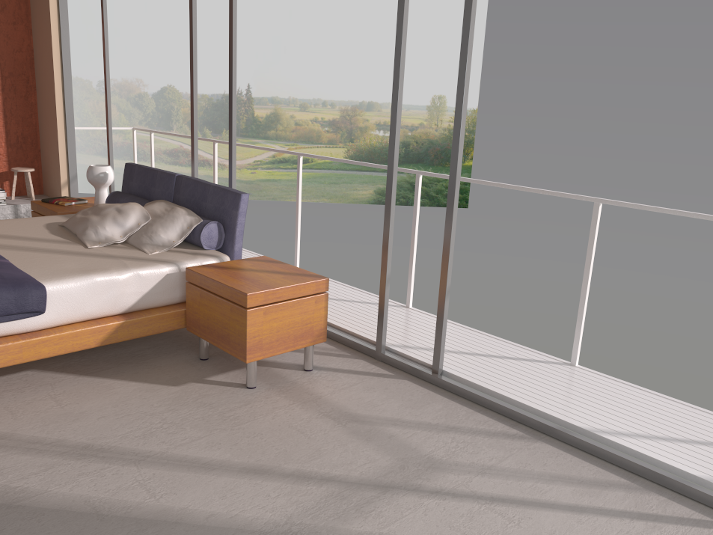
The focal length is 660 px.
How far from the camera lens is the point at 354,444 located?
3.09m

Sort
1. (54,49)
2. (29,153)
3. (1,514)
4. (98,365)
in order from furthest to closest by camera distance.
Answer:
(29,153)
(54,49)
(98,365)
(1,514)

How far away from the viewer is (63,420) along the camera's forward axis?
3.16 metres

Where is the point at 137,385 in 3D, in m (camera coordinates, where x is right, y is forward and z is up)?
(-1.19, 3.57, -0.64)

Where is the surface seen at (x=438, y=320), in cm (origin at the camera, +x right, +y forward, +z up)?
(46, 375, -30)

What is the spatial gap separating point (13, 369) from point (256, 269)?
1.46m

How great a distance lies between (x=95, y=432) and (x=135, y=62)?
22.3 meters

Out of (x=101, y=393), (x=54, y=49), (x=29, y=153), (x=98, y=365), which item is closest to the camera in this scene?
(x=101, y=393)

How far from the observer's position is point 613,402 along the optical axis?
353 cm

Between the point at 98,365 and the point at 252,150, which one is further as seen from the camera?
the point at 252,150

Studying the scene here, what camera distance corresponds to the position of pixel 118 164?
2377cm

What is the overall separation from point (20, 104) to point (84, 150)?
57.1 ft

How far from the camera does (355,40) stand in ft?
76.3

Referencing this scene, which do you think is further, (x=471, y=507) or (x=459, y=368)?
(x=459, y=368)

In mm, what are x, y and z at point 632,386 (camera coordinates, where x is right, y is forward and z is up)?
(1545, 3733, -666)

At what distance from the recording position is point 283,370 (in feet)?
12.7

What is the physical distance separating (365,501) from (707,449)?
164cm

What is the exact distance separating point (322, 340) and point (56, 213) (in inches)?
108

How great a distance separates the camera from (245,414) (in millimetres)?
3318

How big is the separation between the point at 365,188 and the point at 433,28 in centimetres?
608

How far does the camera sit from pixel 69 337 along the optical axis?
11.4 ft

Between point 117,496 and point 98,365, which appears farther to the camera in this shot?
point 98,365

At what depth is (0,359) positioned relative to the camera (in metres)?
3.25
